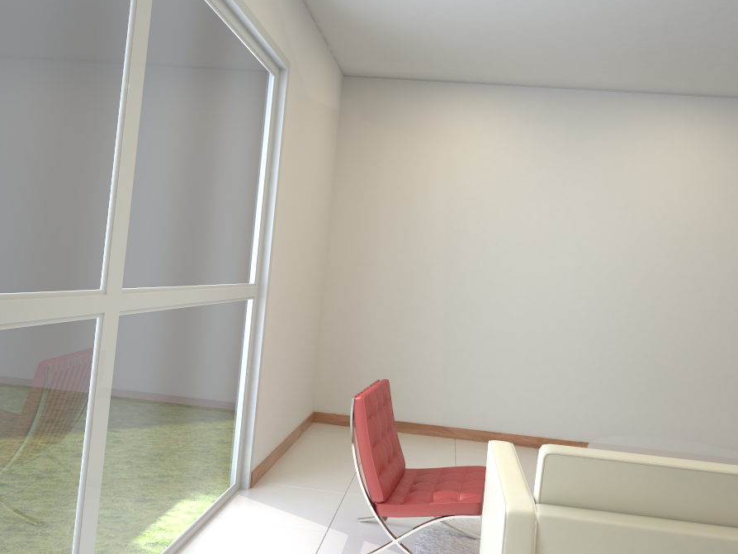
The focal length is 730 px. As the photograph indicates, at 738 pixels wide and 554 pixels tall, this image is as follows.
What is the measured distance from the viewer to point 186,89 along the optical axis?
3120 millimetres

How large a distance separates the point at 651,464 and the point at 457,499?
4.80 feet

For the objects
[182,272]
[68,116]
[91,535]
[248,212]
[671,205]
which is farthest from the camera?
[671,205]

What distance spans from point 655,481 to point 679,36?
3686mm

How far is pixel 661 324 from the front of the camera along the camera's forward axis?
637cm

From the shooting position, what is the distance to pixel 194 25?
3136 mm

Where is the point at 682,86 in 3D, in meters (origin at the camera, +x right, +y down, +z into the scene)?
(2.65, -1.61, 6.11)

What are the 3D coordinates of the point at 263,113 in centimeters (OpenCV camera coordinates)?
(-64, -99, 437)

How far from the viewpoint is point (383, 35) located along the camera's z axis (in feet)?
17.8

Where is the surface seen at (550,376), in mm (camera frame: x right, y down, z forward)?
(1586, 870, 6479)

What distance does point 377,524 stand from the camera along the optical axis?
422 centimetres

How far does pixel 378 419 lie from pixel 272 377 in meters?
1.44

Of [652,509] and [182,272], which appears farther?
[182,272]

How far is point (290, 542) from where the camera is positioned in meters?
3.83

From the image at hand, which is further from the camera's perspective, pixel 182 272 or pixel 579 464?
pixel 182 272

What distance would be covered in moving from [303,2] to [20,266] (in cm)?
336

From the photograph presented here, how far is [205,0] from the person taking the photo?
324 cm

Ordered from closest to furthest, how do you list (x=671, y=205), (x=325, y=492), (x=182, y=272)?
(x=182, y=272) < (x=325, y=492) < (x=671, y=205)

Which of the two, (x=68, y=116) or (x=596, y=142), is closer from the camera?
(x=68, y=116)

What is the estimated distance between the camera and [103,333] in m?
2.58

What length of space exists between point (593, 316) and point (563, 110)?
185 centimetres

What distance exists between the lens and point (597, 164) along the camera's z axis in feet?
21.1

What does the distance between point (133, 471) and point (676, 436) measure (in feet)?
16.2
